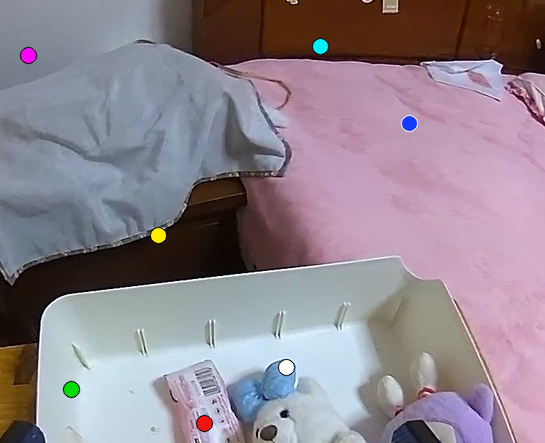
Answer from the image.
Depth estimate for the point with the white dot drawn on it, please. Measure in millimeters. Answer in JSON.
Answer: {"result_mm": 321}
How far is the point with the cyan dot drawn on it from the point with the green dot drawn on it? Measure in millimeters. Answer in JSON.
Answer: {"result_mm": 968}
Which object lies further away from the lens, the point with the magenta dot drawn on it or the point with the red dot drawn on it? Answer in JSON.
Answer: {"result": "point with the magenta dot drawn on it"}
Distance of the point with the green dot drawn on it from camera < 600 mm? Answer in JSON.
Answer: {"result": true}
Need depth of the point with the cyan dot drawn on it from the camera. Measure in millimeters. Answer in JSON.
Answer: {"result_mm": 1038}
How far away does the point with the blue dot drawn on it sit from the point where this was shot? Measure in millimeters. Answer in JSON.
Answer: {"result_mm": 915}
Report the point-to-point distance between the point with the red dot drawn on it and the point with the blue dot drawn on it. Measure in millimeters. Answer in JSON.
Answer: {"result_mm": 795}
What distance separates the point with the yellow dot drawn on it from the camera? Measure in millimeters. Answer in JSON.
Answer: {"result_mm": 807}
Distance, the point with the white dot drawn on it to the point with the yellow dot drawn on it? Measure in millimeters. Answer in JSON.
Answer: {"result_mm": 541}
